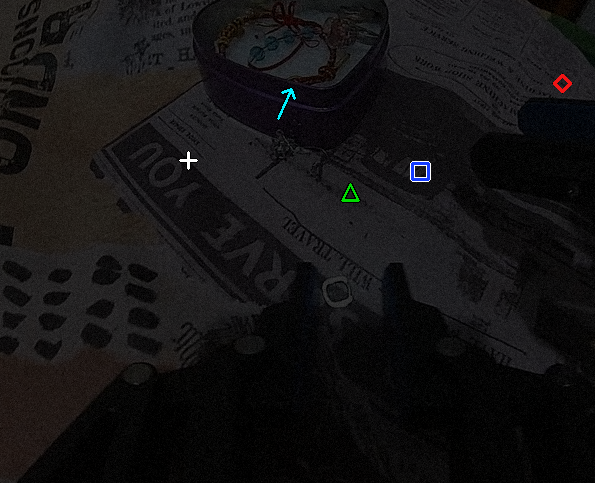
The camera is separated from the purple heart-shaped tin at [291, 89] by 13.5 centimeters.
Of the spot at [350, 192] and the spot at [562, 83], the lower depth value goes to the spot at [350, 192].
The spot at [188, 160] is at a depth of 15.6 centimeters.
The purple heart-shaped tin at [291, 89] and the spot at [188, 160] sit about 5.5 centimeters from each other.
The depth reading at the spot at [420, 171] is 14.4 centimeters.
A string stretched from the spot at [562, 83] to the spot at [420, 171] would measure 13.4 centimeters.
